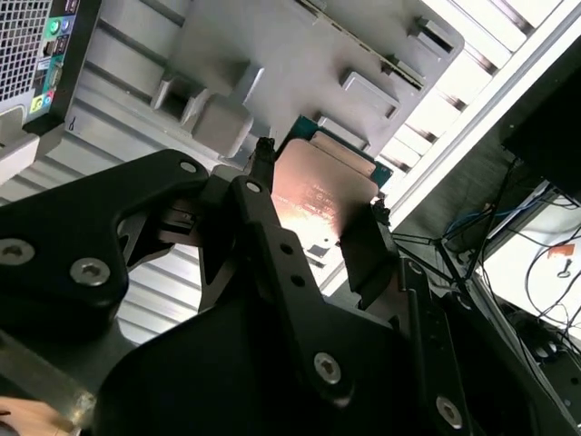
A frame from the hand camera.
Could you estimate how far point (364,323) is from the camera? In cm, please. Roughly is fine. About 9 centimeters.
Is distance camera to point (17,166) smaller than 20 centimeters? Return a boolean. False
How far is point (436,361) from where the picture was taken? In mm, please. About 78 millimeters.
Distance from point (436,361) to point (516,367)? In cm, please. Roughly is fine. About 3 centimeters.
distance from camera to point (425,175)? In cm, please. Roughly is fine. About 39 centimeters.
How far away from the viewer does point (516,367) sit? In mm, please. About 90 millimeters.
